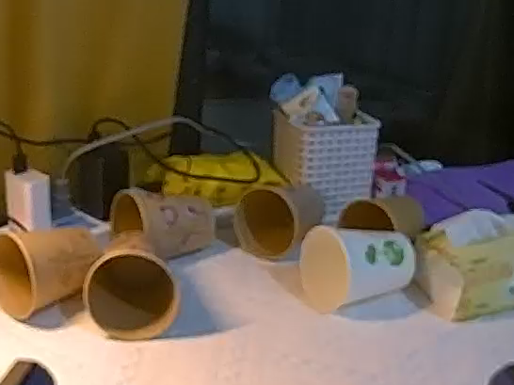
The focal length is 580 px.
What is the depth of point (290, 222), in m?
0.590
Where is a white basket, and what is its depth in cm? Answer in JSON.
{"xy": [326, 156], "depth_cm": 62.9}
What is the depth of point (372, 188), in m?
0.675
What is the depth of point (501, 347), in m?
0.446
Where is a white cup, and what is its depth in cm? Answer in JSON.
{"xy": [346, 266], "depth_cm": 46.0}
